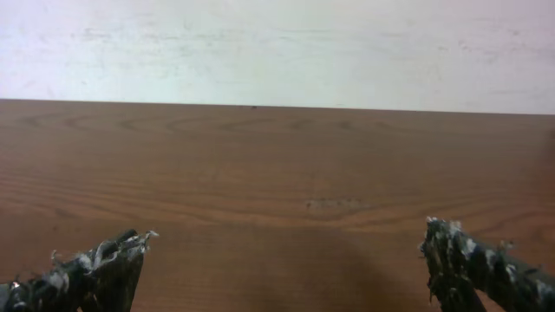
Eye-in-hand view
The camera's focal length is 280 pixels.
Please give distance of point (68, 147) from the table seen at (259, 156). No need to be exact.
Straight line: 0.32m.
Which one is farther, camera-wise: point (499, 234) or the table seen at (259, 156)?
The table seen at (259, 156) is more distant.
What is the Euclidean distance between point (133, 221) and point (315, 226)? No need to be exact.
Roughly 0.21m.
